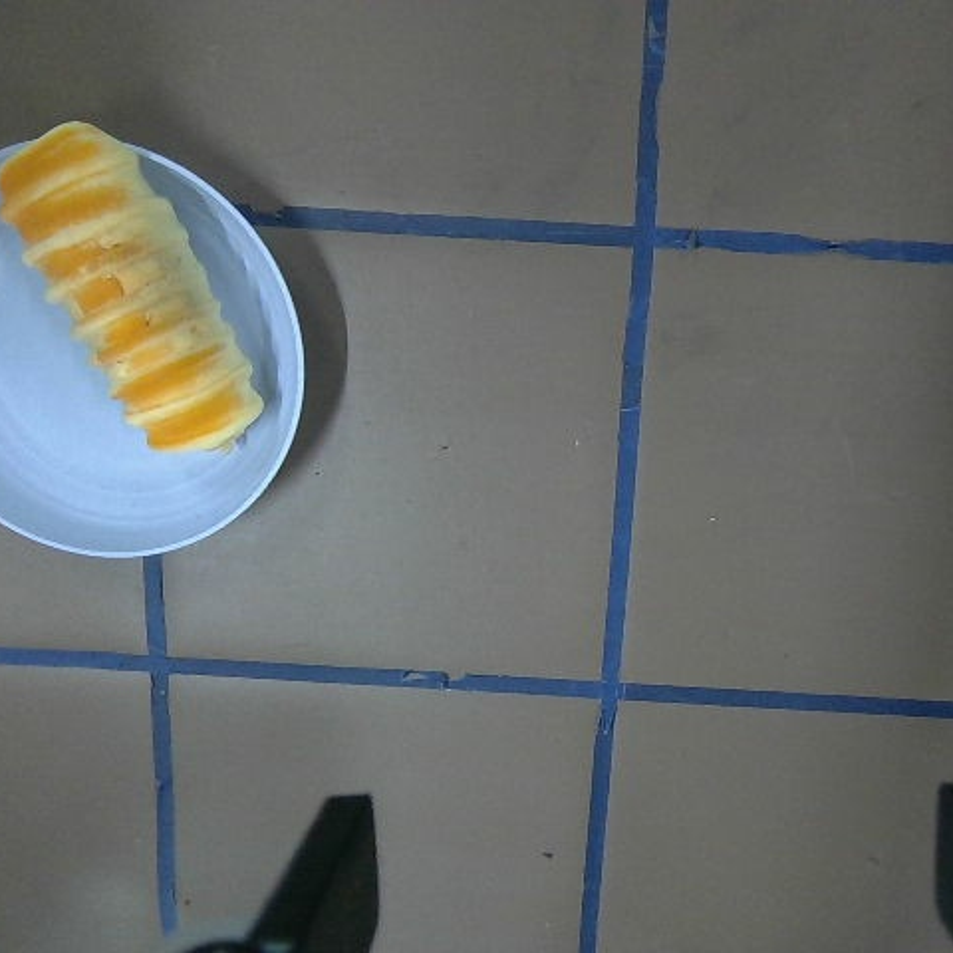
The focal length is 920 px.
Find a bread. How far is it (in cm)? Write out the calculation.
Location: (132, 286)
Edge pixels: (74, 330), (192, 254)
Size in the image = sqrt((192 - 74)^2 + (330 - 254)^2) = 140 px
True size ≈ 6.2 cm
Depth = focal length * true size / size in the image = 920 * 6.2 / 140 = 40.7 cm
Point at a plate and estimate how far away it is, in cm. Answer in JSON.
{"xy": [42, 465], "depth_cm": 46.8}
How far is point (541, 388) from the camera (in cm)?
46.4
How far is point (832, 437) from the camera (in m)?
0.468
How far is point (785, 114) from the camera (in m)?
0.432
